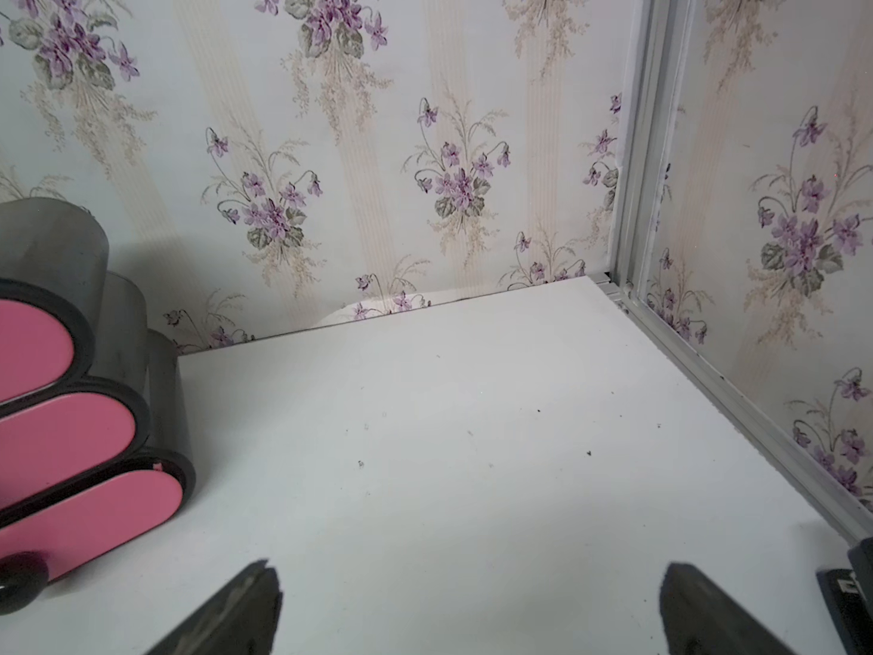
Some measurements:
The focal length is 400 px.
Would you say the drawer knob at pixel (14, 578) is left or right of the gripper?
Left.
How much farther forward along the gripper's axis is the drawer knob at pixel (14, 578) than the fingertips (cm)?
About 9.0 cm.
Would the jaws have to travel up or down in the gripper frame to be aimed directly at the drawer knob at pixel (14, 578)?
Down.
